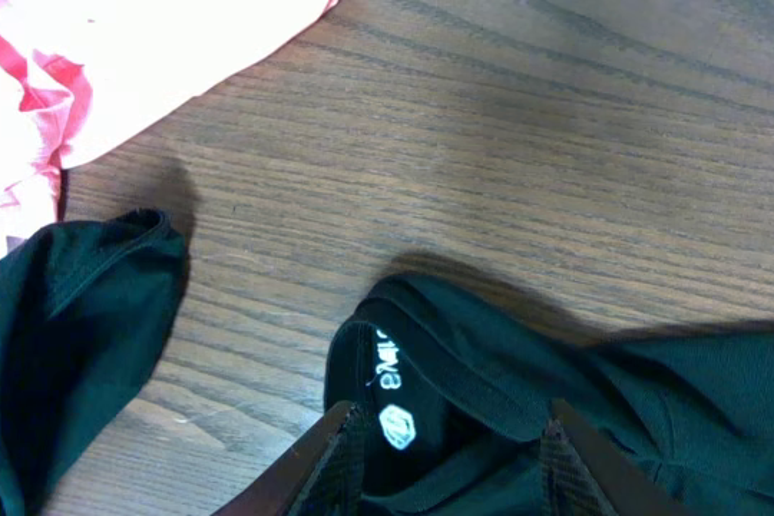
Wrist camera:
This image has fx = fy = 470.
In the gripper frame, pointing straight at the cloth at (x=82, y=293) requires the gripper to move down.
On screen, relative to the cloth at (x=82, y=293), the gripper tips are lower.
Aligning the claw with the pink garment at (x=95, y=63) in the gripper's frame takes 16.2 centimetres to the left and 5.9 centimetres up.
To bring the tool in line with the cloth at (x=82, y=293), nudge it left.
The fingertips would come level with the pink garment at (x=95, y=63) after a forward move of 16.4 centimetres.
